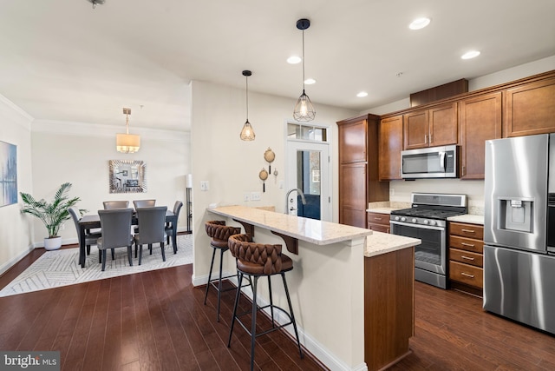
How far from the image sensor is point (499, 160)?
8.42 feet

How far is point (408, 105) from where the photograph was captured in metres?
4.21

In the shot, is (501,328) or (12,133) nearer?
(501,328)

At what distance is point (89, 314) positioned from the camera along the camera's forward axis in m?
2.70

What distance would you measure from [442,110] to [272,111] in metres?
2.31

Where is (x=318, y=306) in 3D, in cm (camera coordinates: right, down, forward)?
(31, 90, 195)

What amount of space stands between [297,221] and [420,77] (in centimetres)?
262

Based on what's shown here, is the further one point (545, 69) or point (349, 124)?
point (349, 124)

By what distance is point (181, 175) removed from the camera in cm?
698

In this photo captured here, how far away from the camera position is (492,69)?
3.13 m

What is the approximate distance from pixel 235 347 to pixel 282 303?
0.54 m

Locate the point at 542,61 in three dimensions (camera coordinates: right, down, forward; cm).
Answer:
(291, -136, 288)

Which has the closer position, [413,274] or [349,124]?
[413,274]

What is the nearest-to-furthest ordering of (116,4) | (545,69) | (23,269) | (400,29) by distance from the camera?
(116,4) → (400,29) → (545,69) → (23,269)

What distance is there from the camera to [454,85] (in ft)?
11.4

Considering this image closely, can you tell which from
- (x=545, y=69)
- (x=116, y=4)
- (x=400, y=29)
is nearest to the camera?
(x=116, y=4)

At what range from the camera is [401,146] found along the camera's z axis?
13.1 feet

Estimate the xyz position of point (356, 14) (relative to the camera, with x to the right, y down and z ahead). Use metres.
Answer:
(0.63, -1.35, 2.07)

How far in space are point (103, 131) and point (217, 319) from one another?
545cm

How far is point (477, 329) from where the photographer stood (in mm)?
2334

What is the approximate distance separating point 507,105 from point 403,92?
135 centimetres

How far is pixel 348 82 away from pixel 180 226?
554cm

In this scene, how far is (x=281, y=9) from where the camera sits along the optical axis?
2006 millimetres
